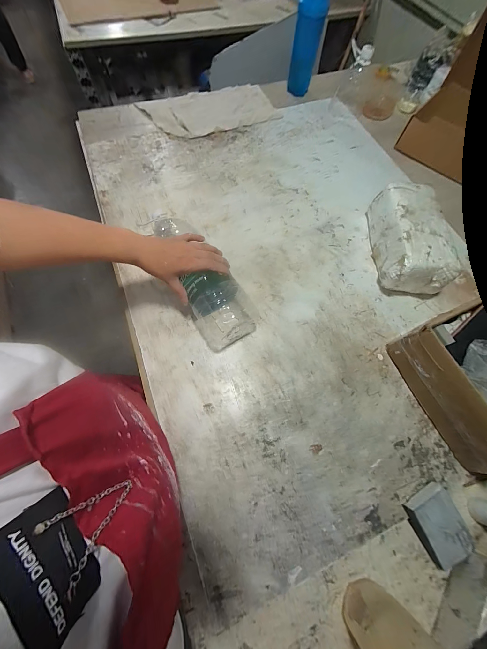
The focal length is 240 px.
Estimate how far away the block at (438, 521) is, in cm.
38.8
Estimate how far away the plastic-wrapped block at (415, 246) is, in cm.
54.4
